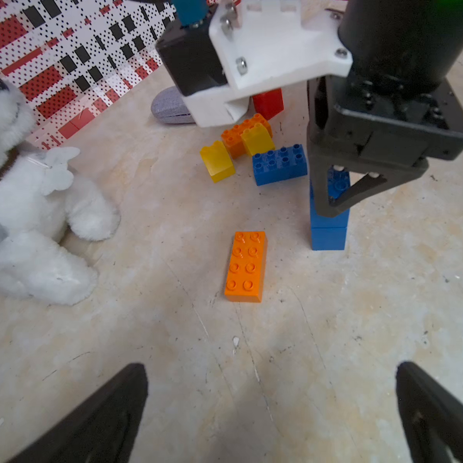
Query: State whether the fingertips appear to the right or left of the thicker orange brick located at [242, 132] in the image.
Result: Right
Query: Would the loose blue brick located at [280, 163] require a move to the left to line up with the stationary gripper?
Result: Yes
